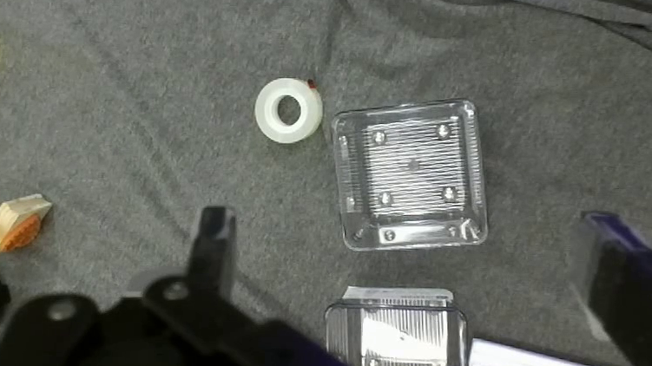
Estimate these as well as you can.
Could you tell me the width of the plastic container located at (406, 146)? Approximately 114 millimeters
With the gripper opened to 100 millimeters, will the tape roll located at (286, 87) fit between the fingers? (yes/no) Yes
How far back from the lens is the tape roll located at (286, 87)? Approximately 521 millimeters
